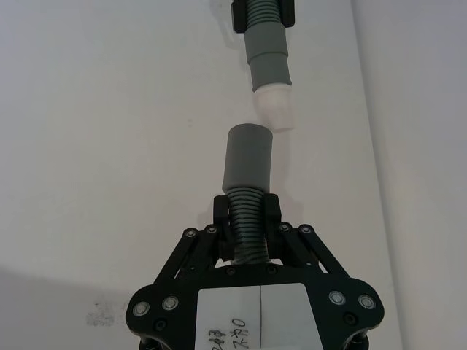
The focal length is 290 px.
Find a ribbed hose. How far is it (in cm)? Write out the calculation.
Location: (271, 12)
Opposite edges: (246, 14), (279, 14)
Span in the image = 279 - 246 = 33 px
True span ~ 1.8 cm
Distance = focal length * true span / span in the image = 290 * 1.8 / 33 = 15.8 cm
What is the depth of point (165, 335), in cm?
8.9
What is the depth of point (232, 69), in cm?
25.9
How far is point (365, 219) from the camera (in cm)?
26.0
